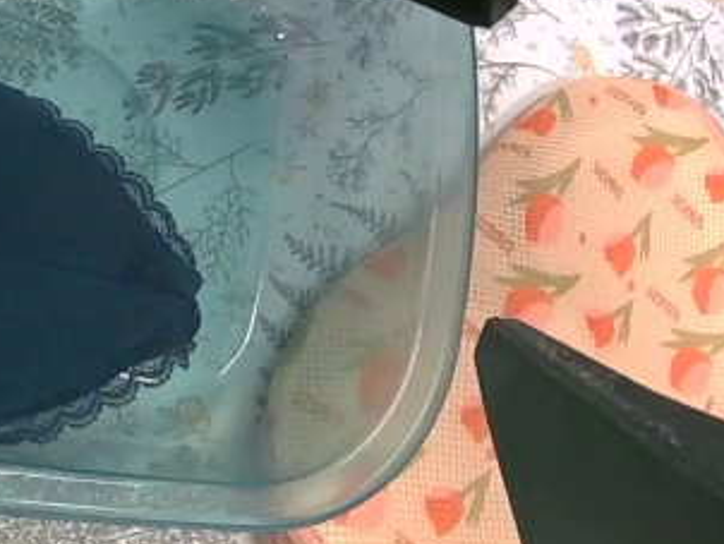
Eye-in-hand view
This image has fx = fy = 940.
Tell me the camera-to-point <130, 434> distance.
approximately 13.4 inches
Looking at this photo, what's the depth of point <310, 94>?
approximately 16.2 inches
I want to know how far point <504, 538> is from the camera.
approximately 15.9 inches
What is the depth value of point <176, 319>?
approximately 11.8 inches
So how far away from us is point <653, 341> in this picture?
approximately 18.5 inches
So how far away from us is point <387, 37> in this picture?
approximately 17.5 inches
